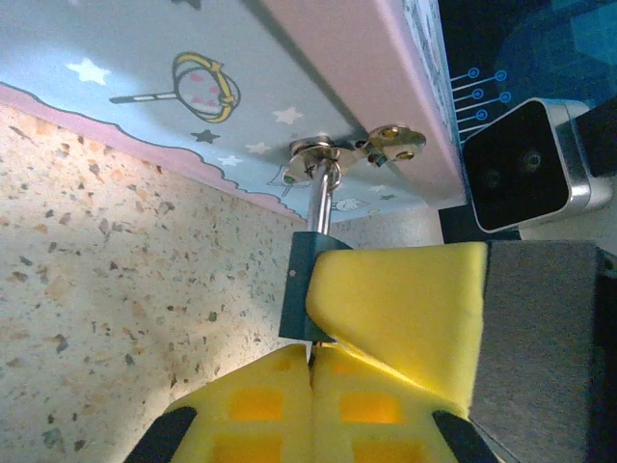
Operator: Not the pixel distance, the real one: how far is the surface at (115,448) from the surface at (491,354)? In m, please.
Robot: about 0.084 metres
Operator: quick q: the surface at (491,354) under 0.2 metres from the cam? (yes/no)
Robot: yes
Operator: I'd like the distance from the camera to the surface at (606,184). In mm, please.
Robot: about 120 millimetres
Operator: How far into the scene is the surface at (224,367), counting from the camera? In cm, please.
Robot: about 11.9 centimetres
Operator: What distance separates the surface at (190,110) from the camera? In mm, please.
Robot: about 81 millimetres
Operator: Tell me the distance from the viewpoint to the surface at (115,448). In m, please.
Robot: about 0.084 metres
